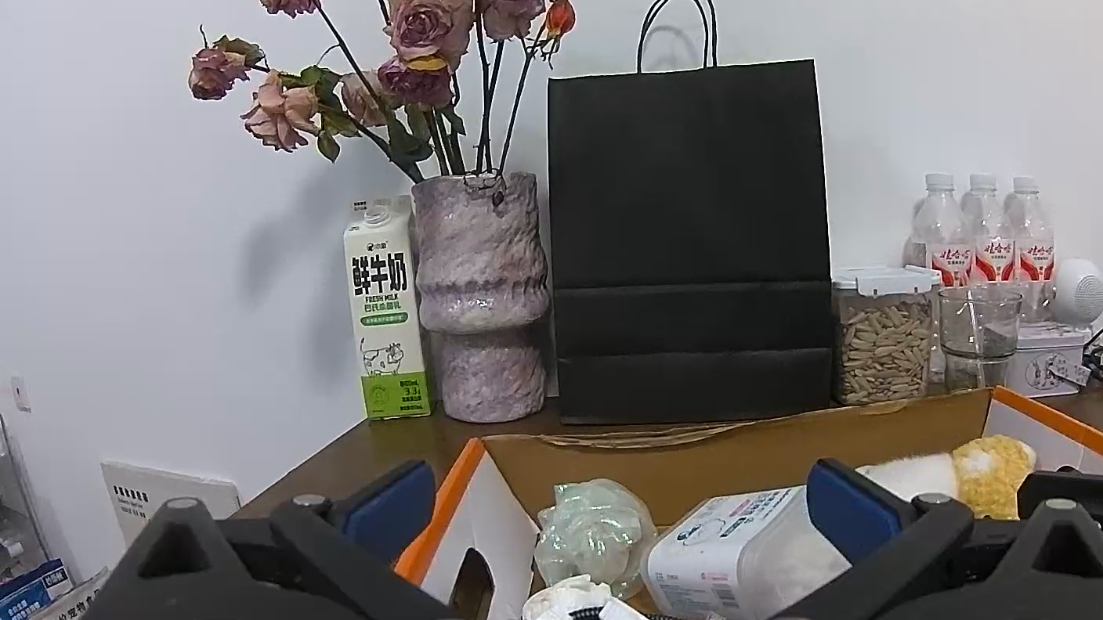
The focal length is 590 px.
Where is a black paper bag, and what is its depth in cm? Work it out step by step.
Location: (685, 182)
Endpoints: (551, 219), (824, 205)
Span in the image = √((824 − 551)² + (219 − 205)²) = 273 px
Actual span ≈ 25.0 cm
Depth = focal length × actual span / span in the image = 590 × 25.0 / 273 = 54.0 cm
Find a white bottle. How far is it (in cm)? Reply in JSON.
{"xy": [985, 218], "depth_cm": 57.0}
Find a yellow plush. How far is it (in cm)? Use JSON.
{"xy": [989, 468], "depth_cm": 25.3}
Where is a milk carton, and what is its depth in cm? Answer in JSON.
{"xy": [376, 239], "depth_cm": 56.6}
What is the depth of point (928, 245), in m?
0.563
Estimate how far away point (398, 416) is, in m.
0.592
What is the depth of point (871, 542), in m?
0.106
